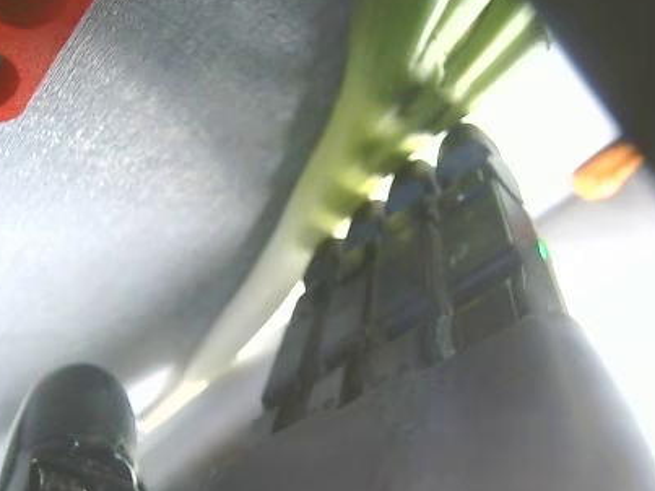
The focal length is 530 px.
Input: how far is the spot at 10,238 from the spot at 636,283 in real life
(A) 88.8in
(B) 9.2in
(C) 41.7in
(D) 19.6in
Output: (D) 19.6in
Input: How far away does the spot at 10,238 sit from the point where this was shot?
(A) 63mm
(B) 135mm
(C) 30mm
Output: (B) 135mm
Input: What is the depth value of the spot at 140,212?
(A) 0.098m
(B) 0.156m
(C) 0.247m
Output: (B) 0.156m
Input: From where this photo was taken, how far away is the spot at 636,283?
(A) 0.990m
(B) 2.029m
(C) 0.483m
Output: (C) 0.483m
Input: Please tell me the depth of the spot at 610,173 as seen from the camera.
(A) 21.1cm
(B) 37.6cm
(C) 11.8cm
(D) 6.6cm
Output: (B) 37.6cm
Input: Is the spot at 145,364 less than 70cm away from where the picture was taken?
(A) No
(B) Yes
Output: (B) Yes
